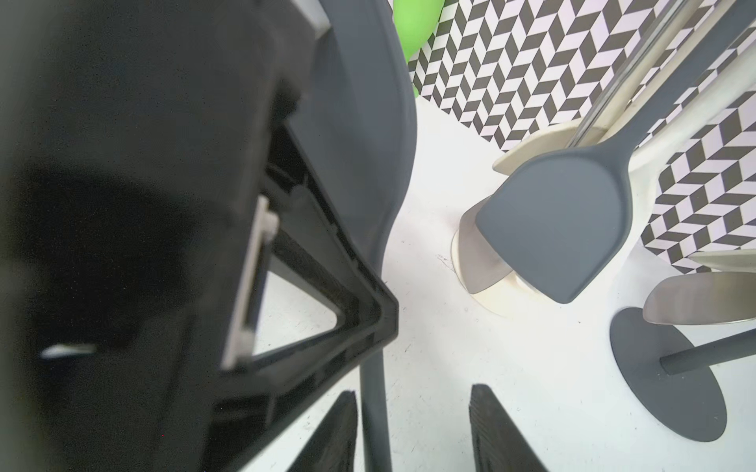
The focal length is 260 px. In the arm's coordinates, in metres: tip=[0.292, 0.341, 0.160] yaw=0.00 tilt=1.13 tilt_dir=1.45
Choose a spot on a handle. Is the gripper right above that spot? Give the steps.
Handle: pixel (699, 107)
Where the gripper would land: (341, 429)
Error right in the picture: about 0.153 m
Error up in the picture: about 0.126 m
Picture right, in the arm's axes = (cos(yaw), sin(yaw)) = (cos(0.00), sin(0.00)) = (1.000, 0.000)
Picture up, in the arm's axes = (-sin(yaw), cos(yaw)) = (0.000, 1.000)
Move = error right * picture right + error up * picture up = 0.153 * (1.000, 0.000) + 0.126 * (0.000, 1.000) = (0.153, 0.126) m
New position = tip + move = (0.292, 0.341) + (0.153, 0.126) = (0.445, 0.467) m
Distance to move = sqrt(0.153^2 + 0.126^2) = 0.198 m
Lined up (within 0.02 m)? 0.198 >= 0.02, so no
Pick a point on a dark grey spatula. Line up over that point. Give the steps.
Dark grey spatula: pixel (555, 220)
Where the gripper would land: (341, 429)
Error right in the picture: about 0.115 m
Error up in the picture: about 0.104 m
Picture right, in the arm's axes = (cos(yaw), sin(yaw)) = (cos(0.00), sin(0.00)) = (1.000, 0.000)
Picture up, in the arm's axes = (-sin(yaw), cos(yaw)) = (0.000, 1.000)
Move = error right * picture right + error up * picture up = 0.115 * (1.000, 0.000) + 0.104 * (0.000, 1.000) = (0.115, 0.104) m
New position = tip + move = (0.292, 0.341) + (0.115, 0.104) = (0.407, 0.445) m
Distance to move = sqrt(0.115^2 + 0.104^2) = 0.155 m
Lined up before moving (within 0.02 m)? 0.155 >= 0.02, so no
